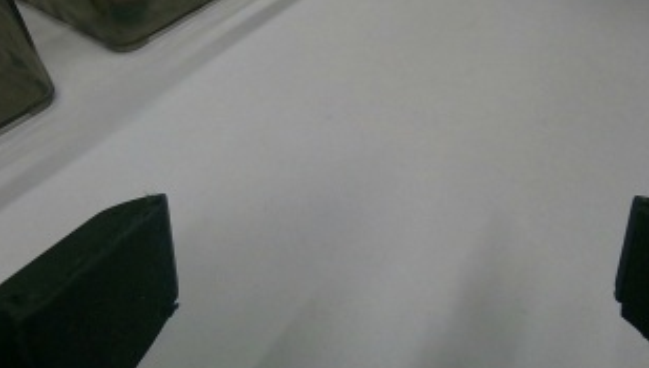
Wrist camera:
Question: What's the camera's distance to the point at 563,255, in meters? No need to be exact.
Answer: 0.15

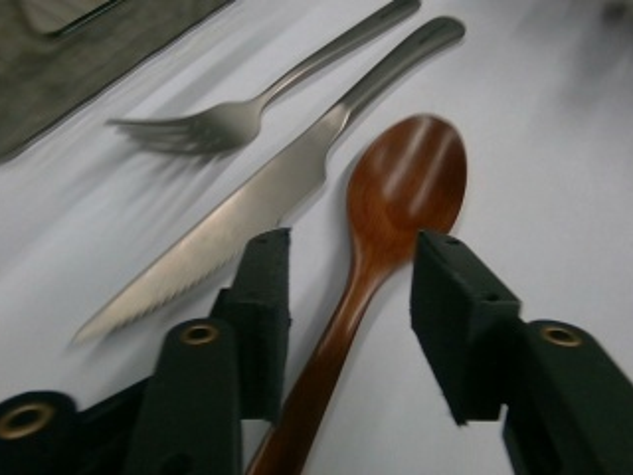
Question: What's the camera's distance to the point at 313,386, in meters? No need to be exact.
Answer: 0.13

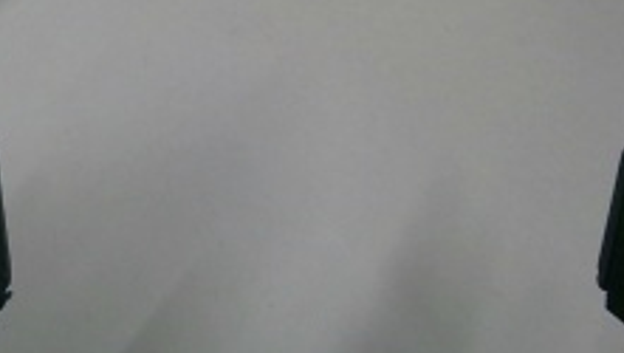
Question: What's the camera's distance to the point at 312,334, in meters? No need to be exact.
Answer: 0.14

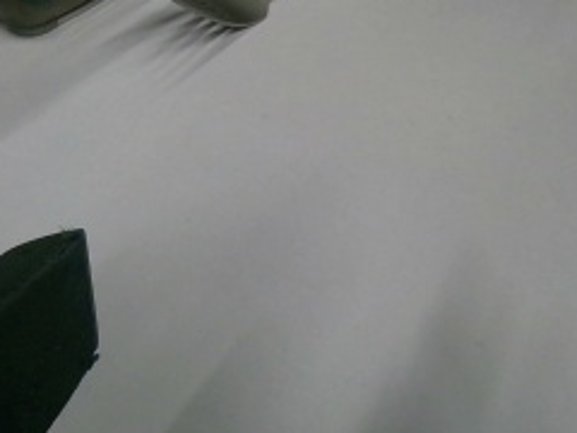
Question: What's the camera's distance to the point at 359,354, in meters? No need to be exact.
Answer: 0.14

